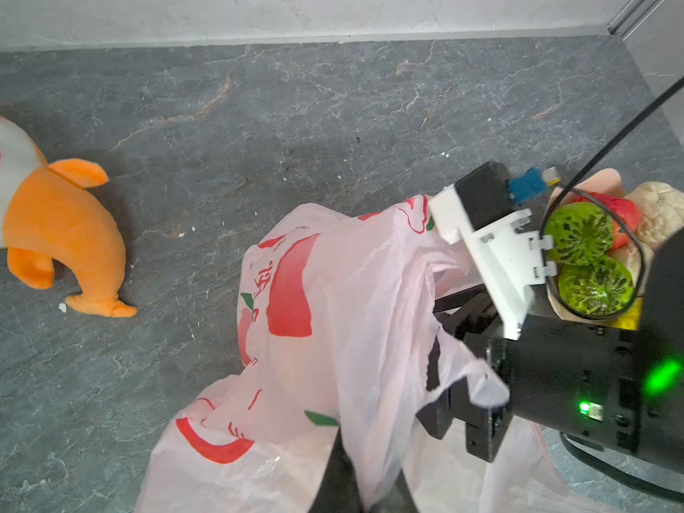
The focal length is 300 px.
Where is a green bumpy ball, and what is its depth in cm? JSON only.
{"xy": [578, 223], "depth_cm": 33.3}
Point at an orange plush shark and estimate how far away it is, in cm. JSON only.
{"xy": [16, 201], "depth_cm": 26.5}
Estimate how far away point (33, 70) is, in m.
0.378
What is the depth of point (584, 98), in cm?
53.6
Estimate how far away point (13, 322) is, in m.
0.302
